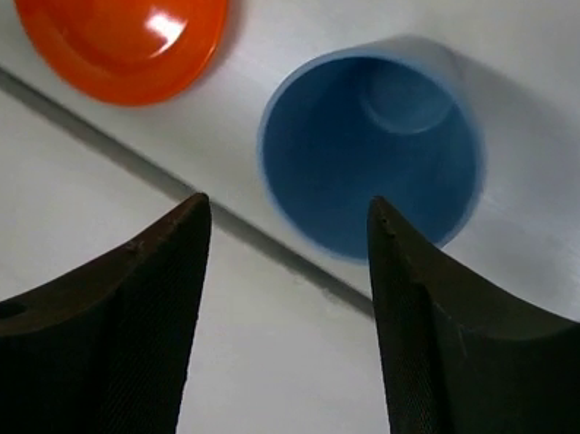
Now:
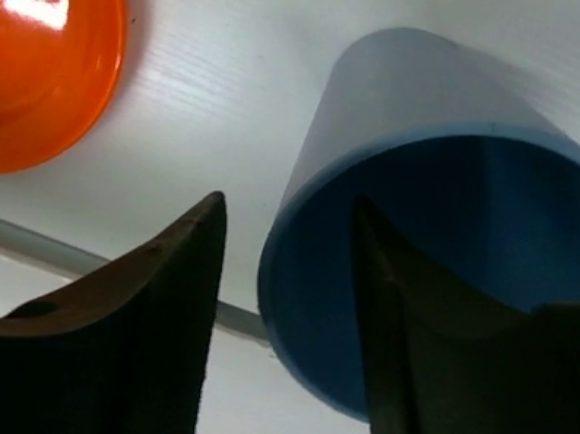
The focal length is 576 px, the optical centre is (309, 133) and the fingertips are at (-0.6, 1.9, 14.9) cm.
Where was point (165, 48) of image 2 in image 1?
[251, 35]
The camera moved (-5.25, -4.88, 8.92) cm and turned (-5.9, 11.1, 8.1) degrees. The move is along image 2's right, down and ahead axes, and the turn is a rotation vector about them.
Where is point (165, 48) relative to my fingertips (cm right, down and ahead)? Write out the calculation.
Match in image 1: (251, 35)
Lens distortion: small
With the camera's turn undone = (251, 35) rotated by (5.9, -11.1, -8.1) degrees = (113, -15)
Disparity in y = -15 - 48 = -63 px
Pixels from centre = -15 - 133 = -148 px
Depth = (focal length * move down - pixels from centre * move ahead) / disparity = (576 * (-4.88) - (-148) * 8.92) / (-63) = (-2810.88 - (-1320.16)) / (-63) = -1490.72 / (-63) = 23.7 cm
Right of the camera = (x - centre x) * depth / focal length = (165 - 309) * 23.7 / 576 = -5.9 cm
Down from the camera = (y - centre y) * depth / focal length = (48 - 133) * 23.7 / 576 = -3.5 cm
Offset = (right, down, depth) - fingertips = (-5.9, -3.5, 23.7) - (-0.6, 1.9, 14.9) = (-5.3, -5.4, 8.8) cm
Between the fingers? no
